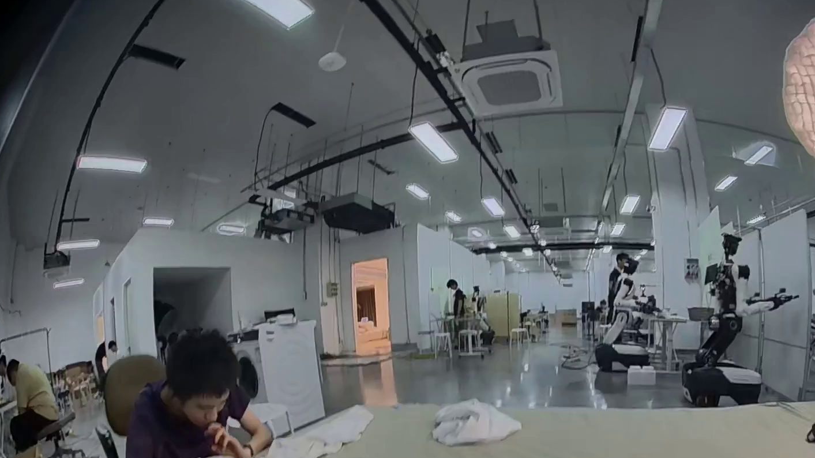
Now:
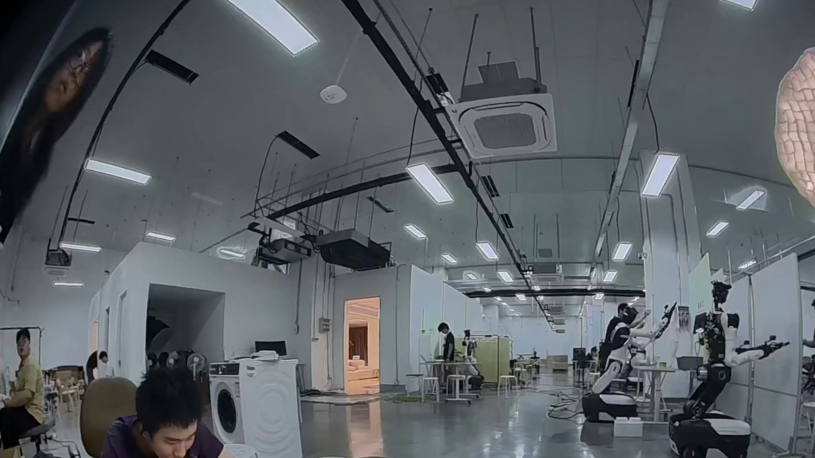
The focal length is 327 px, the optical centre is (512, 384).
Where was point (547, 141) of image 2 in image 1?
[552, 96]
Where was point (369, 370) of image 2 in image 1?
[379, 331]
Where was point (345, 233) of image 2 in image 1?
[348, 197]
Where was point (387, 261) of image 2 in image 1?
[392, 222]
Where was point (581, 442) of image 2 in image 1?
[595, 390]
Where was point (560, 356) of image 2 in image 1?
[568, 310]
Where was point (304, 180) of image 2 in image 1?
[302, 149]
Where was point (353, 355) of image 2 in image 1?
[362, 317]
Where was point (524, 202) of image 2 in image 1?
[528, 157]
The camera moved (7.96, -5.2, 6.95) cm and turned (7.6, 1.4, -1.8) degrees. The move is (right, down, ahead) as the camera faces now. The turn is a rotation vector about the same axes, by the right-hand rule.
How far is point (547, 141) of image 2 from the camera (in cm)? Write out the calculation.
Same point in image 1: (552, 96)
Lens distortion: too large to triangulate
Estimated depth ≈ 295.5 cm
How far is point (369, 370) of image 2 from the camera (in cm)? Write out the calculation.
Same point in image 1: (379, 331)
Lens distortion: too large to triangulate
Estimated depth ≈ 724.5 cm
